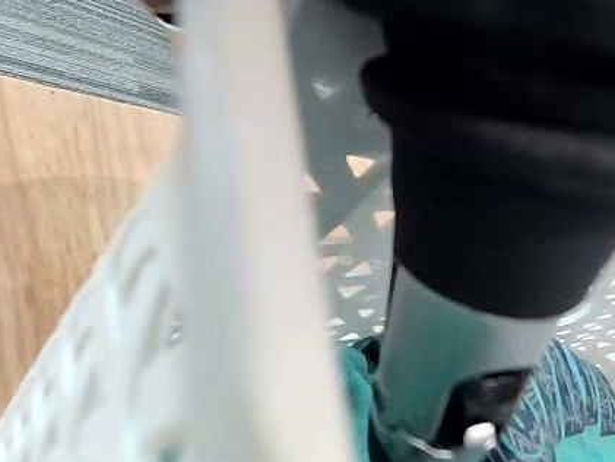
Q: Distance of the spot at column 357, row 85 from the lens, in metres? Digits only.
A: 0.064
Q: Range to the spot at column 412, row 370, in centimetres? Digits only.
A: 6.2
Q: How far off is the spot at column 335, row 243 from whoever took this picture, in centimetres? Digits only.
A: 11.1
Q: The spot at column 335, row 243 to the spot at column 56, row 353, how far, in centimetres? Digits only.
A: 6.4
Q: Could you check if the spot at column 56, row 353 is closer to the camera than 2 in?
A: no
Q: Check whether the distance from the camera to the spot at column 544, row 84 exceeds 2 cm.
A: yes
